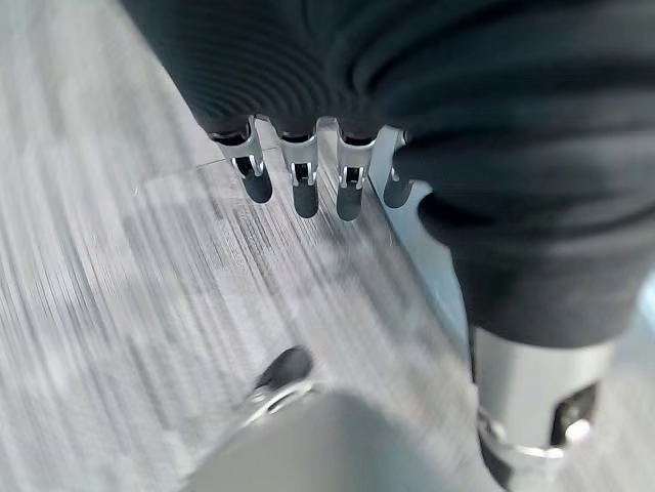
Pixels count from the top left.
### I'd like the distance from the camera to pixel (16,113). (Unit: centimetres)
54.7 cm.

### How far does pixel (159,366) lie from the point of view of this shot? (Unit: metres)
0.528 m.

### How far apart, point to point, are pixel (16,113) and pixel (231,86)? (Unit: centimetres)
73.5 cm.

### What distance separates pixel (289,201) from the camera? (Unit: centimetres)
63.3 cm.

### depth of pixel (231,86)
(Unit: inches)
3.1 in.

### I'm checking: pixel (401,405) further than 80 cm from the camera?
Nope.

